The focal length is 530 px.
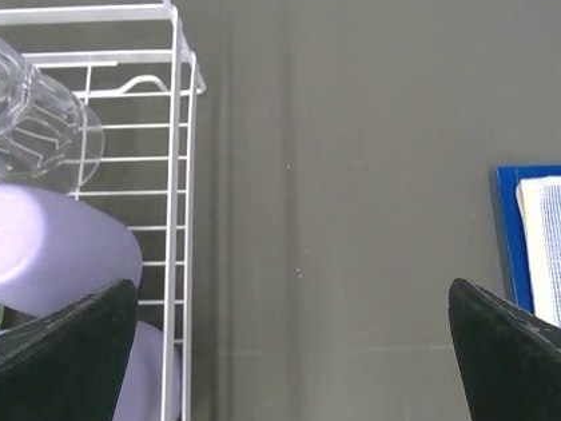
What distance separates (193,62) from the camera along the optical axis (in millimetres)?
392

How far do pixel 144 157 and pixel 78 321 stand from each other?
33.6cm

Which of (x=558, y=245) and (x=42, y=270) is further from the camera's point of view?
(x=558, y=245)

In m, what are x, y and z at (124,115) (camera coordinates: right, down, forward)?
(-0.130, -0.079, 0.445)

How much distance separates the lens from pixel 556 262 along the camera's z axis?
0.370m

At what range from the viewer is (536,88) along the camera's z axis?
42.3cm

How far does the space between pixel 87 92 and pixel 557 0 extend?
1.340 feet

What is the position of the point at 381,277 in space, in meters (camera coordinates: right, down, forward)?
(0.076, 0.050, 0.392)

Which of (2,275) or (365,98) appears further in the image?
(365,98)

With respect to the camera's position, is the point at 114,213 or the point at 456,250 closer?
the point at 456,250

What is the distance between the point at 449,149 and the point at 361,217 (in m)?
0.091

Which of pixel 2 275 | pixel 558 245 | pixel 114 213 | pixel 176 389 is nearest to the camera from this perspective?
pixel 2 275

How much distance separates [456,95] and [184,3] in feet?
0.822

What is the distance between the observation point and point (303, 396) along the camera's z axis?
0.374 metres

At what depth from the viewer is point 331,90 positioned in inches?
17.21

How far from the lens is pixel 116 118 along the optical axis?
0.445m

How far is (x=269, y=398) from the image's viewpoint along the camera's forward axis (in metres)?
0.375

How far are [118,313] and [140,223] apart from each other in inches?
11.48

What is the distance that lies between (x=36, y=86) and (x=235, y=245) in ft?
0.573

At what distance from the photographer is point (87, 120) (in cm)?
38.9

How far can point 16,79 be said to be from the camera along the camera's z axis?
31.3 cm

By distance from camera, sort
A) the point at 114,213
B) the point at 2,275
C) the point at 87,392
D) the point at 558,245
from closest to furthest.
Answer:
the point at 87,392, the point at 2,275, the point at 558,245, the point at 114,213

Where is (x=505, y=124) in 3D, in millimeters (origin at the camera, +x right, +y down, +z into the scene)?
(183, -69, 417)
